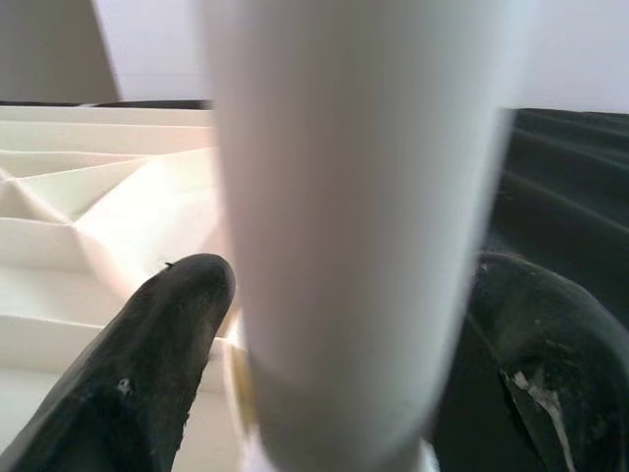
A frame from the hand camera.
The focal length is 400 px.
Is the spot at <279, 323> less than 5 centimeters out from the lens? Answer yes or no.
No.
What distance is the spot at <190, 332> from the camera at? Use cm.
About 7.2 centimeters.
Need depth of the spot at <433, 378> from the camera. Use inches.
About 2.8 inches.
